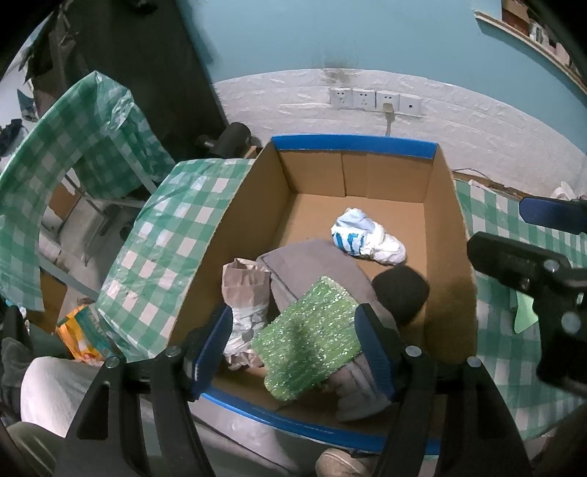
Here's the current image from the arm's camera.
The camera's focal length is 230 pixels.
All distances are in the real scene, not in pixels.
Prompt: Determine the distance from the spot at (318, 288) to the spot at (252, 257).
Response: 11.2 cm

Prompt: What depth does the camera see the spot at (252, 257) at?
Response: 27.9 cm

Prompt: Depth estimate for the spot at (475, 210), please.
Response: 26.8 cm

